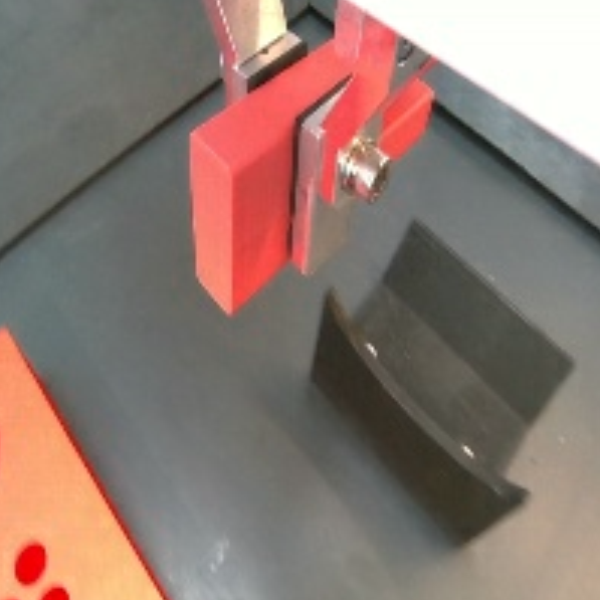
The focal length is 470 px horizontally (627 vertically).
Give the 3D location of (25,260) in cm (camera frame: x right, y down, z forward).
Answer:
(-20.4, -2.2, 33.4)

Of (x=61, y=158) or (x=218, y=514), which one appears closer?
(x=218, y=514)

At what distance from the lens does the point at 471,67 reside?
7.6cm

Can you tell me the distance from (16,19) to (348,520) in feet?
1.123

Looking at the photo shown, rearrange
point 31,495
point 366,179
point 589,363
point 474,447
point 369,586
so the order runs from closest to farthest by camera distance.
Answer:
point 366,179, point 31,495, point 369,586, point 474,447, point 589,363

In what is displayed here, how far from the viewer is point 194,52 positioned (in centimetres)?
40.6

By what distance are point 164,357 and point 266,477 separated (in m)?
0.093

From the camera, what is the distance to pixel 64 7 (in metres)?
0.340

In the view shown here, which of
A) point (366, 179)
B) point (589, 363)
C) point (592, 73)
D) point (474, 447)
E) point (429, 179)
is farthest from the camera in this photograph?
point (429, 179)

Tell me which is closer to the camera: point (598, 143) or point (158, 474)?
point (598, 143)

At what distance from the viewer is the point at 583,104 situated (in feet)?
0.220

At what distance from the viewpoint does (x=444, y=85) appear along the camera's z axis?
0.423 meters

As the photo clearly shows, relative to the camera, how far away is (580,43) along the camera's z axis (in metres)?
0.065

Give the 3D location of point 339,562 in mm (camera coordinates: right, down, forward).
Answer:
(22, 113, 271)

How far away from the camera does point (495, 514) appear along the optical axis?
23.7 cm

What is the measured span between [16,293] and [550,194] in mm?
421

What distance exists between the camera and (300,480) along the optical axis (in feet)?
0.947

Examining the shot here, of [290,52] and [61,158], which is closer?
[290,52]

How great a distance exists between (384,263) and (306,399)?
105mm

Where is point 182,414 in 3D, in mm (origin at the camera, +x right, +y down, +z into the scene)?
(-76, 55, 298)

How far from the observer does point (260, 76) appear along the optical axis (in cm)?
12.8

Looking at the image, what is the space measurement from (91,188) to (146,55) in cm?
9.3

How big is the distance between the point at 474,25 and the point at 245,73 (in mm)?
68
